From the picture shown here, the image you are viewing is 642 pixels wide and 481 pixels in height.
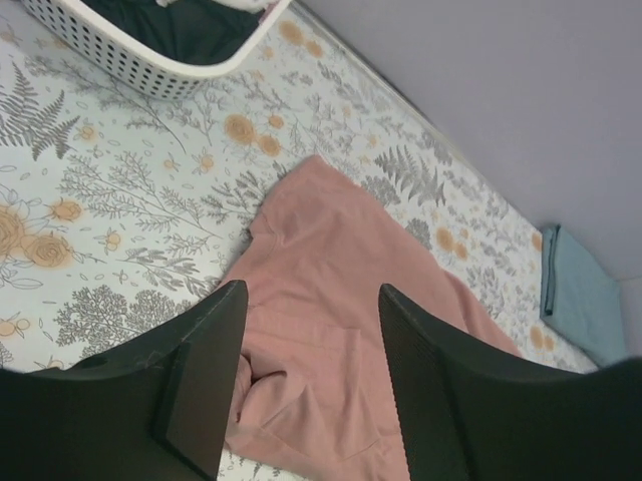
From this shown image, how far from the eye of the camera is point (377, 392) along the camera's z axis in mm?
469

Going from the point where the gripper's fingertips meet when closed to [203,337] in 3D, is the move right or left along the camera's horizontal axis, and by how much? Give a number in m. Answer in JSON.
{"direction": "left", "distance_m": 0.025}

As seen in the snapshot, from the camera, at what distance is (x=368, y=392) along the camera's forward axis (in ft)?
1.520

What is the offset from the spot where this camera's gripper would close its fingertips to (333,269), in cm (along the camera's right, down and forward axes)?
(2.6, 1.2, 33.1)

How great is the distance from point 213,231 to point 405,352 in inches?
13.27

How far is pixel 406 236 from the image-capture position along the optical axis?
0.517 meters

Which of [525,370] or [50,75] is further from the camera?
[50,75]

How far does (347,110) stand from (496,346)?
426 millimetres

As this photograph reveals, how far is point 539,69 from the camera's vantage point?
1.913 feet

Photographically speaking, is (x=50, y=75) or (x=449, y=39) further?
(x=449, y=39)

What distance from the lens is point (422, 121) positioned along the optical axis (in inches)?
26.84

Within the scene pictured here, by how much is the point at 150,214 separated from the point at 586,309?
0.803m

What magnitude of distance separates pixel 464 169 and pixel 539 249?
0.238m

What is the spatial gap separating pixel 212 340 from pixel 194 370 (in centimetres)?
1.5

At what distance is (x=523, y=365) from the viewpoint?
73mm

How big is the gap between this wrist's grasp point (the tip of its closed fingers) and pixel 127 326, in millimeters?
259

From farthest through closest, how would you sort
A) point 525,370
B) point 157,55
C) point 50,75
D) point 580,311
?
point 580,311 > point 50,75 > point 157,55 > point 525,370

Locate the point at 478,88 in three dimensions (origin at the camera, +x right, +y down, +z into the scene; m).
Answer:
(0.271, -0.254, 0.638)

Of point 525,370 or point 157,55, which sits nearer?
point 525,370

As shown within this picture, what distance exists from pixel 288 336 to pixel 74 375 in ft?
1.227

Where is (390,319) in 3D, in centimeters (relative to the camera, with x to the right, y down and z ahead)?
(2.4, 2.4, 12.4)

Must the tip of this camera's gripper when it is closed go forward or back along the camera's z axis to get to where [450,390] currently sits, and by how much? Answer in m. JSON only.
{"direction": "back", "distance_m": 0.079}

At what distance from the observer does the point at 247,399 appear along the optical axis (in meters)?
0.321

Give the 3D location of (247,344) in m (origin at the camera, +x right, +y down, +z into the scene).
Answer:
(-0.064, 0.098, 0.385)

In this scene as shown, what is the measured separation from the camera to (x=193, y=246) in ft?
1.300

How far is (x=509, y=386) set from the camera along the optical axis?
0.050 m

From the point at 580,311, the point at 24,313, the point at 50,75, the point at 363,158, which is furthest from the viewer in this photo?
the point at 580,311
